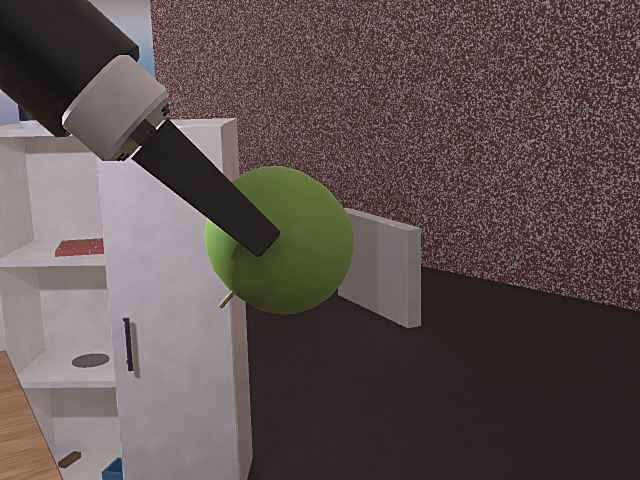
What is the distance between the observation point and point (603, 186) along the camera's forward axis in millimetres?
3410

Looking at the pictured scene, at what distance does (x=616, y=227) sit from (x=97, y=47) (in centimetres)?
332.2

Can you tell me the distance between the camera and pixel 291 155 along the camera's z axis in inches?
191.45

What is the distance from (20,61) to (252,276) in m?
0.141

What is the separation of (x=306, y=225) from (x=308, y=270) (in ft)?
0.070

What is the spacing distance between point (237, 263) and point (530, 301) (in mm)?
3334

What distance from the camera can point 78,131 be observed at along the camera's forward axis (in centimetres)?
33.4

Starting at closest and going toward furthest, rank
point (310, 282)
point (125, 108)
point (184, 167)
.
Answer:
point (125, 108) < point (184, 167) < point (310, 282)

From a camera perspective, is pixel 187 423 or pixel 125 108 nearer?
pixel 125 108

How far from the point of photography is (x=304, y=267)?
0.378 meters

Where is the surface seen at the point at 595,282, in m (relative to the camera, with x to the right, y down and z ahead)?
(1.202, 0.185, 3.510)

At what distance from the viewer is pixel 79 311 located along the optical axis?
212.7 centimetres

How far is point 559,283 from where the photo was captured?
3.643 m

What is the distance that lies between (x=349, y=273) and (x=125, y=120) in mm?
3287

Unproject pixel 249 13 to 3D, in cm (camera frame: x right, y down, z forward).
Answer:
(-43.3, -139.0, 493.7)

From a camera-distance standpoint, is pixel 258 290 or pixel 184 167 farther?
pixel 258 290

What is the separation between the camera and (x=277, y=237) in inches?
14.41

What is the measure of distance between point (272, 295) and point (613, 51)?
3.244m

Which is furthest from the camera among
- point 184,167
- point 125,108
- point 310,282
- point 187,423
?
point 187,423

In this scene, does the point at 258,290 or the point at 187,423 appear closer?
the point at 258,290

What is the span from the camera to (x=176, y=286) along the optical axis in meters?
1.797

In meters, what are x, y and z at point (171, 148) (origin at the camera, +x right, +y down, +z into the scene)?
(-0.065, -0.040, 0.350)

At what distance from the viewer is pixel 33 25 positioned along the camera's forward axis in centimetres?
35.3
